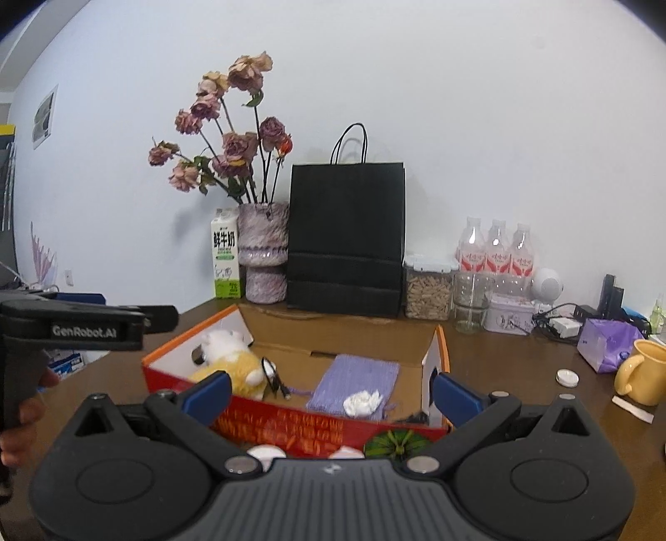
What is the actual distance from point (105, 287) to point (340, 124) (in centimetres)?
118.4

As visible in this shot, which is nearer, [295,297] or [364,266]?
[364,266]

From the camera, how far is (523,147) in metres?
0.569

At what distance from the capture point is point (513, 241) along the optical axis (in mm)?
628

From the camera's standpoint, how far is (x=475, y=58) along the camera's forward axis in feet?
1.727

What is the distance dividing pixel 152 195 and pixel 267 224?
1.824ft

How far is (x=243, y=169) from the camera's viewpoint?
588 mm

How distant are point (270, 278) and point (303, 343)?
287mm

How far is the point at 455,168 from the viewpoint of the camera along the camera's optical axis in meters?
0.637

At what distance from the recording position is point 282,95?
0.694 metres

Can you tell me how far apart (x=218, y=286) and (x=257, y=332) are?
33.2cm

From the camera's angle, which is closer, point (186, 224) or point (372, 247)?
point (372, 247)

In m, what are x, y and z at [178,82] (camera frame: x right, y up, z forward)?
(-0.525, 0.737, 0.756)

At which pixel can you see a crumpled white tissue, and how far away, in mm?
(362, 402), 332 mm

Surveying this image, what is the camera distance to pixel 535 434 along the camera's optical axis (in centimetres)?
6.2

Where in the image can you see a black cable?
(273,375)

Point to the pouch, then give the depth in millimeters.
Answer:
(354, 381), 409 millimeters

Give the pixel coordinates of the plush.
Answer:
[233, 366]

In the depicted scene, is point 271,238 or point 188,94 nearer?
point 271,238

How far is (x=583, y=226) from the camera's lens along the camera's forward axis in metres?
0.569

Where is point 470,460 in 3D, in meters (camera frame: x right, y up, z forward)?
(0.029, -0.034, 0.054)
